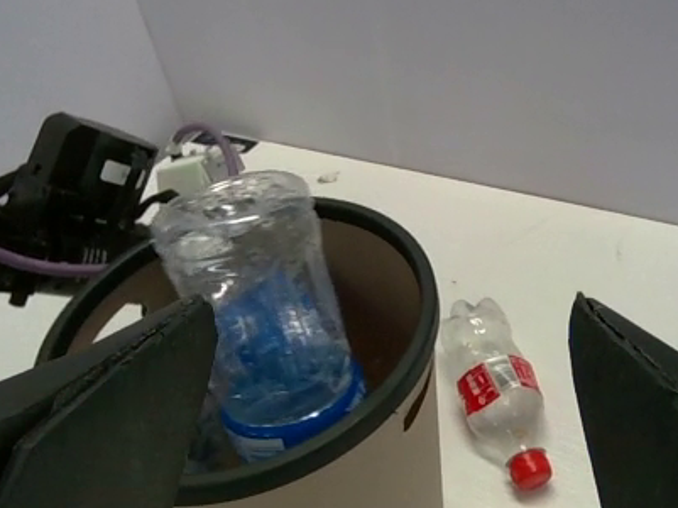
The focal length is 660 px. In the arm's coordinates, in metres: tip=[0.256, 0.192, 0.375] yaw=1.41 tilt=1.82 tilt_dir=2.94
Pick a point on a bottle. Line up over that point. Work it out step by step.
Bottle: pixel (494, 378)
Spot straight below the gripper: below the picture
Error right in the picture ≈ 0.028 m
Error up in the picture ≈ 0.239 m
Picture right, in the arm's axes = (cos(yaw), sin(yaw)) = (cos(1.41), sin(1.41)) = (0.160, 0.987)
Picture up, in the arm's axes = (-sin(yaw), cos(yaw)) = (-0.987, 0.160)
Move = error right * picture right + error up * picture up = 0.028 * (0.160, 0.987) + 0.239 * (-0.987, 0.160) = (-0.231, 0.066) m
Goal = tip + move = (0.256, 0.192) + (-0.231, 0.066) = (0.025, 0.258) m
Distance to move = sqrt((-0.231)^2 + 0.066^2) = 0.240 m
Lined up before moving (within 0.02 m)? 0.240 >= 0.02, so no
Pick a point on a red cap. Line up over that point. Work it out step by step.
Red cap: pixel (528, 468)
Spot straight below the gripper: below the picture
Error right in the picture ≈ 0.045 m
Error up in the picture ≈ 0.179 m
Picture right, in the arm's axes = (cos(yaw), sin(yaw)) = (cos(1.41), sin(1.41)) = (0.160, 0.987)
Picture up, in the arm's axes = (-sin(yaw), cos(yaw)) = (-0.987, 0.160)
Move = error right * picture right + error up * picture up = 0.045 * (0.160, 0.987) + 0.179 * (-0.987, 0.160) = (-0.169, 0.073) m
Goal = tip + move = (0.256, 0.192) + (-0.169, 0.073) = (0.087, 0.265) m
Distance to move = sqrt((-0.169)^2 + 0.073^2) = 0.184 m
Lined up before moving (within 0.02 m)? 0.184 >= 0.02, so no
